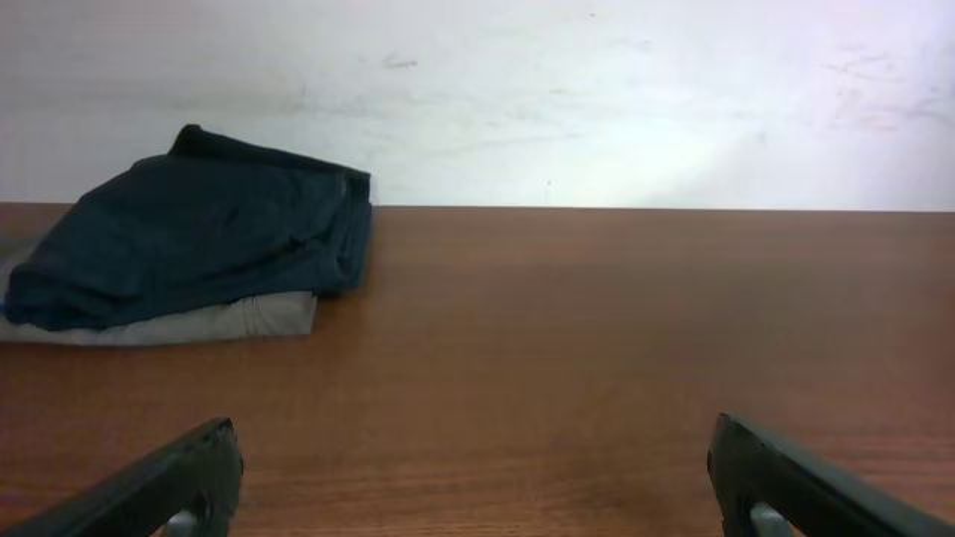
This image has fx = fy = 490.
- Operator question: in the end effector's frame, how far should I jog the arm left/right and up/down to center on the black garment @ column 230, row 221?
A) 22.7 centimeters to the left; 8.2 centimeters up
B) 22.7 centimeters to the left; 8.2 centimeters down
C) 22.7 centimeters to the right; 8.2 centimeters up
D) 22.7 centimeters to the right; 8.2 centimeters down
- B
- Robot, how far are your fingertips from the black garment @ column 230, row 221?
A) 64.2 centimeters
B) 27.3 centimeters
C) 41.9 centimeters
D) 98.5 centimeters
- C
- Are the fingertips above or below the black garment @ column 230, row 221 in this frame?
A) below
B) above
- A
